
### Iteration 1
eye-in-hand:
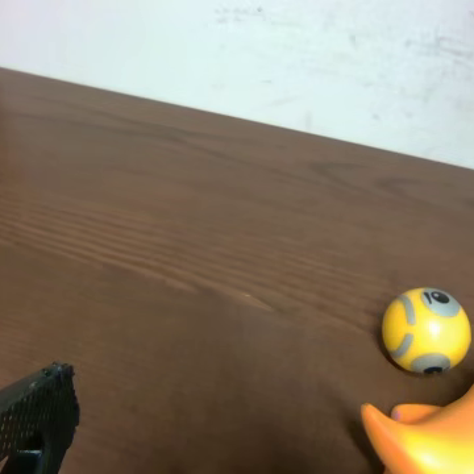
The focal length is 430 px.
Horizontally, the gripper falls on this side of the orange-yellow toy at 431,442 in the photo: left
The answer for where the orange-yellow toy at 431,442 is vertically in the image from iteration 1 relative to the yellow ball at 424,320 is down.

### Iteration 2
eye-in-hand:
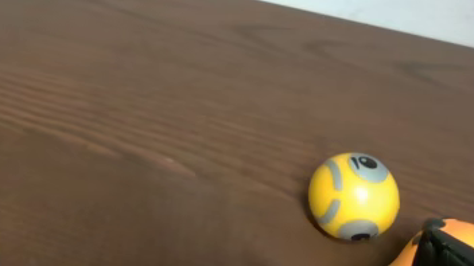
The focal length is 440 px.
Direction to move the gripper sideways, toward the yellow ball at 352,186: right.

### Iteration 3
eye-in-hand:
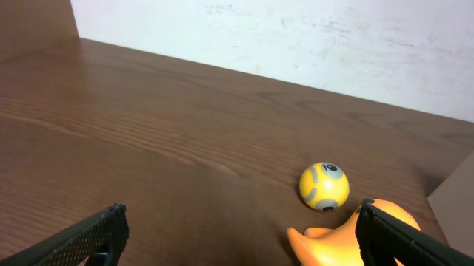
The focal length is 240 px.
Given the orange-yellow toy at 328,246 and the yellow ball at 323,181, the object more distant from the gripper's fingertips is the yellow ball.
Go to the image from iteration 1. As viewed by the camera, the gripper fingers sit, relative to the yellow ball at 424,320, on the left.
